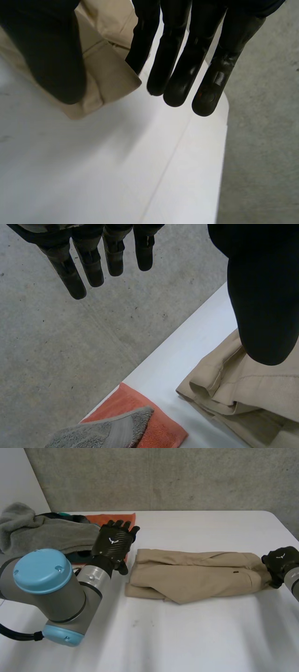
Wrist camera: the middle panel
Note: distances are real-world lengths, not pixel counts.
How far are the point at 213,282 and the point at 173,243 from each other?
9.82 inches

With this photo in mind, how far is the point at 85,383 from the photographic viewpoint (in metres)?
0.608

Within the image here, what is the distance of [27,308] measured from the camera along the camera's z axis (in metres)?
0.555

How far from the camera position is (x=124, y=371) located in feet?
2.164

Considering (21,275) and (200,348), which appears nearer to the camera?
(200,348)

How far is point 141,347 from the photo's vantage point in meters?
0.690

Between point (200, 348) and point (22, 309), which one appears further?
point (22, 309)

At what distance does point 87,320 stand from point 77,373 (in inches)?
7.02

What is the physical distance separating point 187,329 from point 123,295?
0.264m

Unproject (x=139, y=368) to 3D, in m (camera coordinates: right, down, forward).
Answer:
(-0.036, 0.109, 0.635)

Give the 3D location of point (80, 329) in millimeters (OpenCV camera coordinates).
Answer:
(-233, -26, 611)

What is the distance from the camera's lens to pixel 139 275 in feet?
2.311

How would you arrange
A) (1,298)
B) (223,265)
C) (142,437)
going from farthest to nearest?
(223,265)
(1,298)
(142,437)

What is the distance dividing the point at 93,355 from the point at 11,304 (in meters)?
0.284

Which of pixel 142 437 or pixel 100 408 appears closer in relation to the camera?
pixel 142 437

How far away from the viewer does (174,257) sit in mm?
770

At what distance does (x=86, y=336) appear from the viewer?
0.617 meters

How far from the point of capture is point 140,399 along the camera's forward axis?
409mm

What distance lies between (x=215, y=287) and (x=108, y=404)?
680 mm

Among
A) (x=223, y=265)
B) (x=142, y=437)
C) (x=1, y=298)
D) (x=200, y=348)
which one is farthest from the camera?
(x=223, y=265)

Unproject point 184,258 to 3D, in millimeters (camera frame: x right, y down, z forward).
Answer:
(148, -342, 787)

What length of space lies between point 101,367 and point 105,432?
1.187 ft

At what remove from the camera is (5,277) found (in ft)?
1.768
